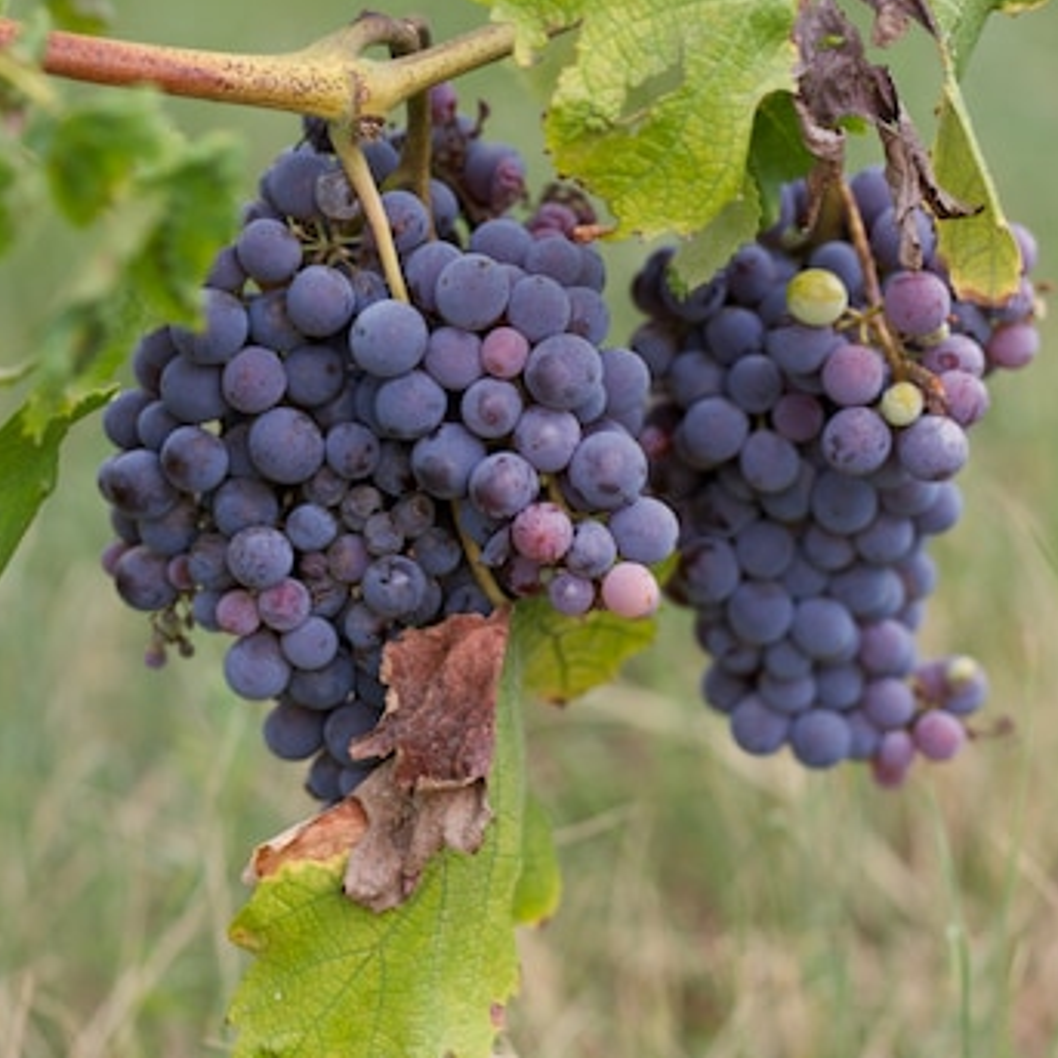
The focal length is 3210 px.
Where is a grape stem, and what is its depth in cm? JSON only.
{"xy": [368, 202], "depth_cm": 60.8}
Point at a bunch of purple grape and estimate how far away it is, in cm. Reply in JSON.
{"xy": [377, 436], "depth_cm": 61.9}
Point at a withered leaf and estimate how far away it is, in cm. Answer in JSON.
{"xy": [862, 78], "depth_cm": 61.5}
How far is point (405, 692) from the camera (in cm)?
61.5
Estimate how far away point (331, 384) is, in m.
0.61
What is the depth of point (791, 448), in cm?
67.0
